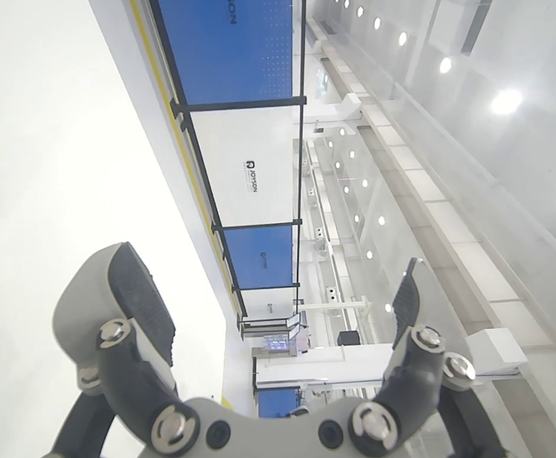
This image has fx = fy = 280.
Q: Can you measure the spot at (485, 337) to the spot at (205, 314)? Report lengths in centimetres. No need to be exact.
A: 368 centimetres
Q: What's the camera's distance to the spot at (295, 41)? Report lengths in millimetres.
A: 2036 millimetres
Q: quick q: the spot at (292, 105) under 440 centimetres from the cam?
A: yes
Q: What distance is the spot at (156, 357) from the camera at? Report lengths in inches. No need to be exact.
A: 3 inches
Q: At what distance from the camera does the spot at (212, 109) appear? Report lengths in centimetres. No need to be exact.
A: 225 centimetres
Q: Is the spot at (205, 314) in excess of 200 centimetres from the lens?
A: no
